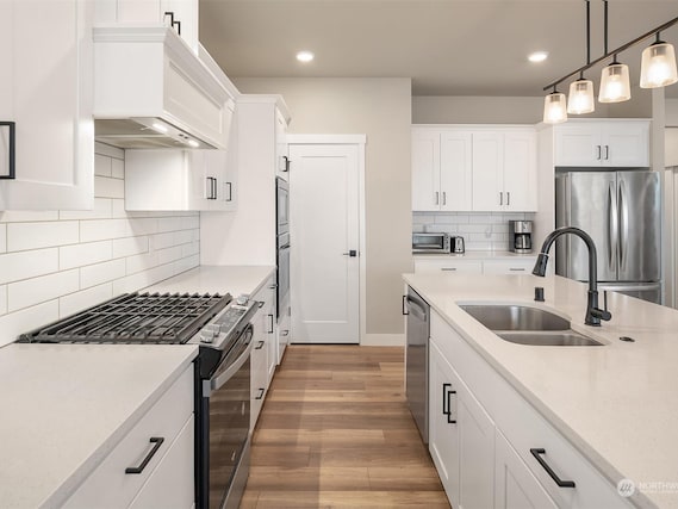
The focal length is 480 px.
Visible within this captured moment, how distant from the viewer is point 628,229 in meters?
4.70

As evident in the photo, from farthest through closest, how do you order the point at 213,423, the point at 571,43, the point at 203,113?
the point at 571,43 > the point at 203,113 > the point at 213,423

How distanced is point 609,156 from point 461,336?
414cm

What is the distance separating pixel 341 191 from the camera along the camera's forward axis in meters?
4.87

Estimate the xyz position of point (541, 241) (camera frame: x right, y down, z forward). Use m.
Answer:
(2.11, -0.14, 5.05)

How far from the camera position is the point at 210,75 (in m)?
2.21

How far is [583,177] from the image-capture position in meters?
4.68

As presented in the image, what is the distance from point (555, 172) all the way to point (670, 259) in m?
2.04

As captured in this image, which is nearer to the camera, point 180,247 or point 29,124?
point 29,124

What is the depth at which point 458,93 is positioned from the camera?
17.7 feet

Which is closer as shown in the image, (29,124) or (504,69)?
(29,124)

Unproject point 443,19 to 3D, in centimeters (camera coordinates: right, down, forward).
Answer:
(76, -170, 348)

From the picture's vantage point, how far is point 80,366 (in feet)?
4.07

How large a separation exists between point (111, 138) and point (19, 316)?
0.83m

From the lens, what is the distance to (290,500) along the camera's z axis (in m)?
2.19

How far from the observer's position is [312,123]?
15.8 feet

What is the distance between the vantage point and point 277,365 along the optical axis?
385 centimetres

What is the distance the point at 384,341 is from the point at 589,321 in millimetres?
3254

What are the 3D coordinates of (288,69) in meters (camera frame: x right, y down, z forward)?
(-0.48, -1.76, 4.53)

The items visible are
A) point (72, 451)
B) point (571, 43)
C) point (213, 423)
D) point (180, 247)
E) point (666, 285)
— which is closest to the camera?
point (72, 451)

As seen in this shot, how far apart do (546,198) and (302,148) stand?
2565 mm

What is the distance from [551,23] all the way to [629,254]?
2.40 metres

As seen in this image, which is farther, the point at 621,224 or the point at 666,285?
the point at 666,285
